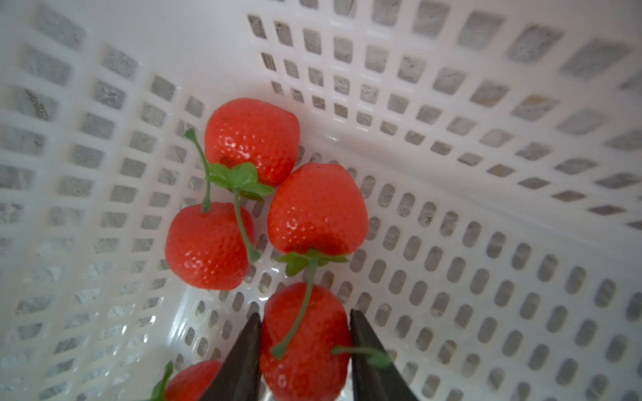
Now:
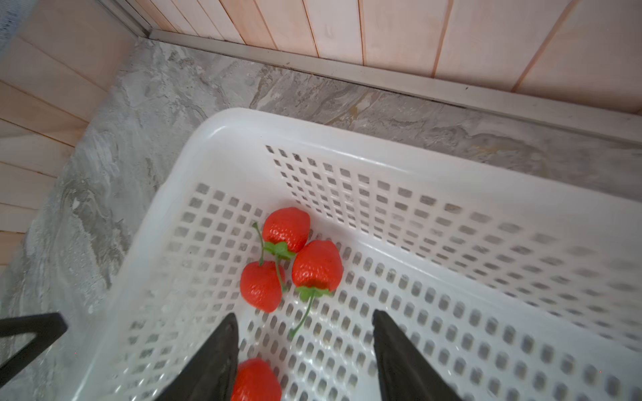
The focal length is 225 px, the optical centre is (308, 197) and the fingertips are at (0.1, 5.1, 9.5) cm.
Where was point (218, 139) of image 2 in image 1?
out of view
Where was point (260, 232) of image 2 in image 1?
[201, 146]
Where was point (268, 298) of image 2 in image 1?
[223, 270]
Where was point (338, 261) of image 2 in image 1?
[358, 203]
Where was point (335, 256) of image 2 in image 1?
[352, 194]
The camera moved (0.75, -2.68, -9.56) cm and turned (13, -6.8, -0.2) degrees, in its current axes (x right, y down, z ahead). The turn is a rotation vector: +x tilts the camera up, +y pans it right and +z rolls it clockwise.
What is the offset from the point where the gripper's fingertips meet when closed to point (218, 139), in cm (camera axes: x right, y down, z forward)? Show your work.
Same point in image 1: out of view, so can't triangulate
Depth ≈ 14.3 cm
Right of the camera ≈ -5.7 cm
Down from the camera ≈ -3.4 cm
From the fingertips = (right, down, depth) - fingertips = (-5.7, -3.4, 14.3) - (0.1, 5.1, 9.5) = (-5.8, -8.5, 4.8) cm
Would closing now pinch that exact spot? no
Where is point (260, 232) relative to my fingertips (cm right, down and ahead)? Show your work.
Same point in image 1: (201, 146)
Lens distortion: small, but non-square pixels can throw off triangulation
Depth ≈ 21.1 cm
Right of the camera ≈ -4.5 cm
Down from the camera ≈ 3.0 cm
From the fingertips = (right, down, depth) - fingertips = (-4.5, 3.0, 21.1) - (0.1, 5.1, 9.5) = (-4.6, -2.1, 11.6) cm
Would closing now pinch that exact spot? no
